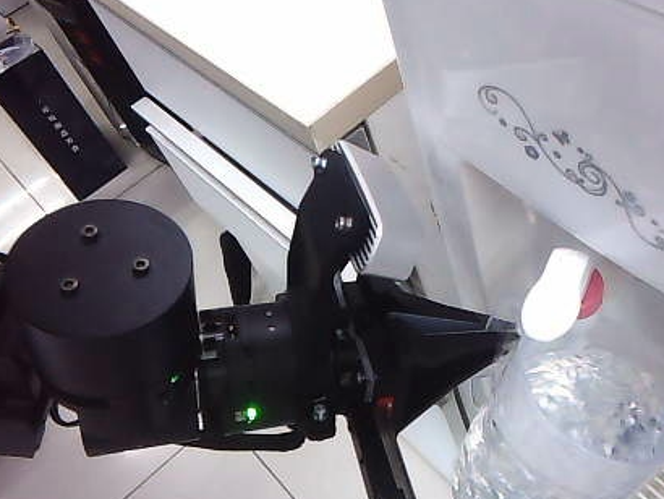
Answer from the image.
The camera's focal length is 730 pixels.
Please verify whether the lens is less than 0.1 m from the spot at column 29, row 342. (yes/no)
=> No.
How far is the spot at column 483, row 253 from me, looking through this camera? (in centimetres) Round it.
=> Roughly 36 cm.
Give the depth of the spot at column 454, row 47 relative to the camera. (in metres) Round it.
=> Roughly 0.25 m.
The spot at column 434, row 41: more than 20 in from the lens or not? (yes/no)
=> No.
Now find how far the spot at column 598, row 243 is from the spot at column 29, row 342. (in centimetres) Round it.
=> Roughly 20 cm.
